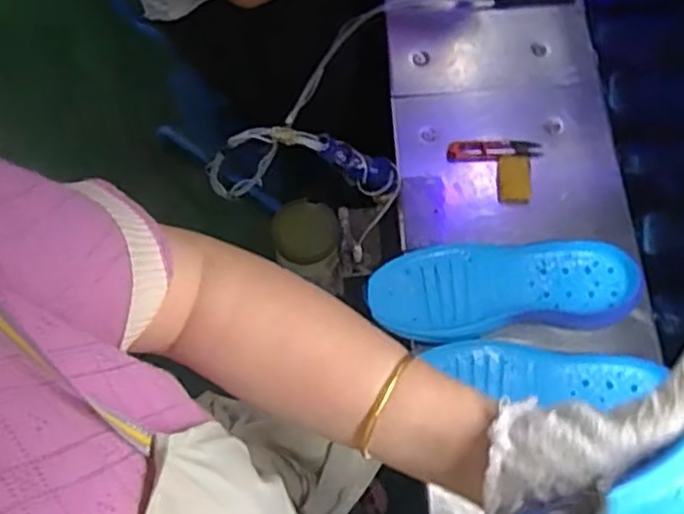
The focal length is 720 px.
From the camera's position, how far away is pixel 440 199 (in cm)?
75.5

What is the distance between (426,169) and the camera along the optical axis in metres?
0.788

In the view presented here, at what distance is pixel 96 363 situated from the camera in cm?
26.2

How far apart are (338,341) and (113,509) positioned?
0.159 metres

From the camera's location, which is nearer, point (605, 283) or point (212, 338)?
point (212, 338)

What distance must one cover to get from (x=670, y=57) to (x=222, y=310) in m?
0.723

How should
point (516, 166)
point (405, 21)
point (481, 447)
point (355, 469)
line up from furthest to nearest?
point (405, 21) → point (516, 166) → point (355, 469) → point (481, 447)

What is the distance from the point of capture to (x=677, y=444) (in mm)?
293

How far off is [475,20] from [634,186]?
27.4cm

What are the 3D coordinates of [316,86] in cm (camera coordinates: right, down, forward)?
(-3.3, -21.5, 91.1)

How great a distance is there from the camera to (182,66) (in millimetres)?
1374

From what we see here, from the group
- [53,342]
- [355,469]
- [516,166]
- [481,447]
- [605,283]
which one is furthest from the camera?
[516,166]

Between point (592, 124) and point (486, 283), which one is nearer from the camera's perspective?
point (486, 283)

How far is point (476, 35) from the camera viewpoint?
85.9 cm

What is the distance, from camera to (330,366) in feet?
1.232

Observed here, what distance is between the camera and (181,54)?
53.56 inches

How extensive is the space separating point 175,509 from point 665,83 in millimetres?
812

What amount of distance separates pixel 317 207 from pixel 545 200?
24.9 centimetres

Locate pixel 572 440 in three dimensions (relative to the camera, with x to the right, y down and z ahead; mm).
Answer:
(102, 82, 320)

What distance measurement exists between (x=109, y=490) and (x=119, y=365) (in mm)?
48

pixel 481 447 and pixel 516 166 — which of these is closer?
pixel 481 447

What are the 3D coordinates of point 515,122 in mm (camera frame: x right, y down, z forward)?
(192, -149, 796)

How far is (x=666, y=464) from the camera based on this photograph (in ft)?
0.959
